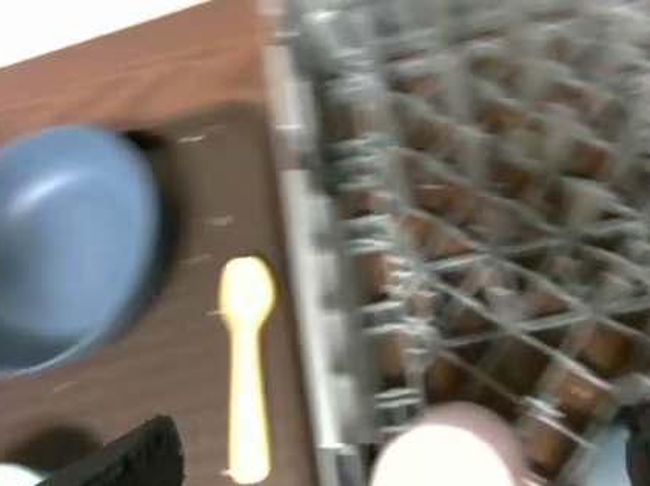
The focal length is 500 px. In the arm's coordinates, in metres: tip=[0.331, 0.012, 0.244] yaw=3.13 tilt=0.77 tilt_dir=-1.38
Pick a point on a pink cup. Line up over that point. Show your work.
Pink cup: pixel (444, 477)
Going straight down, the gripper lands at: (449, 448)
Error right in the picture ≈ -0.002 m
Error up in the picture ≈ -0.012 m
Picture right, in the arm's axes = (cos(yaw), sin(yaw)) = (cos(3.13), sin(3.13)) = (-1.000, 0.012)
Picture up, in the arm's axes = (-sin(yaw), cos(yaw)) = (-0.012, -1.000)
Move = error right · picture right + error up · picture up = -0.002 · (-1.000, 0.012) + (-0.012) · (-0.012, -1.000) = (0.002, 0.012) m
Target = tip + move = (0.331, 0.012) + (0.002, 0.012) = (0.333, 0.024) m
Distance to move = √(0.002² + 0.012²) = 0.012 m
Lined up to begin with (within 0.02 m)? 0.012 < 0.02, so yes
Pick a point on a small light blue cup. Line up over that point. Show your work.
Small light blue cup: pixel (607, 485)
Going straight down, the gripper lands at: (449, 448)
Error right in the picture ≈ 0.082 m
Error up in the picture ≈ -0.021 m
Picture right, in the arm's axes = (cos(yaw), sin(yaw)) = (cos(3.13), sin(3.13)) = (-1.000, 0.012)
Picture up, in the arm's axes = (-sin(yaw), cos(yaw)) = (-0.012, -1.000)
Move = error right · picture right + error up · picture up = 0.082 · (-1.000, 0.012) + (-0.021) · (-0.012, -1.000) = (-0.082, 0.022) m
Target = tip + move = (0.331, 0.012) + (-0.082, 0.022) = (0.249, 0.034) m
Distance to move = √((-0.082)² + 0.022²) = 0.085 m
Lined up to begin with (within 0.02 m)? 0.085 ≥ 0.02, so no
